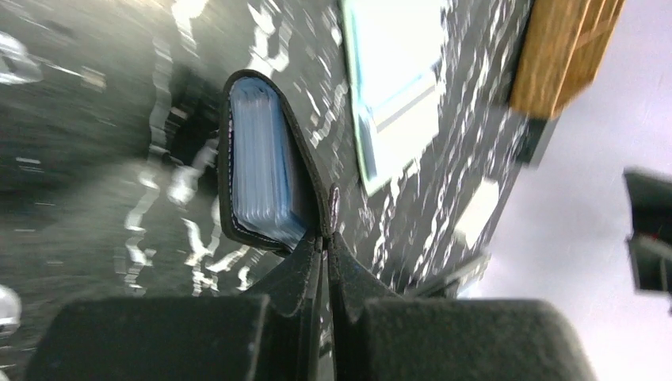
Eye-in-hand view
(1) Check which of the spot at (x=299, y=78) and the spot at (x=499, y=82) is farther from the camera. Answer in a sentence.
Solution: The more distant is the spot at (x=499, y=82).
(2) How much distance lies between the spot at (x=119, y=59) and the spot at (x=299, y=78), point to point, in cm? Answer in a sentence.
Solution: The distance is about 9.9 centimetres.
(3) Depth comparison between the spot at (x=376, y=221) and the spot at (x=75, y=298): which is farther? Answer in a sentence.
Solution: The more distant is the spot at (x=376, y=221).
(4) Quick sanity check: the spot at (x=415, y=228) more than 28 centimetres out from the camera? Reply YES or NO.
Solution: YES
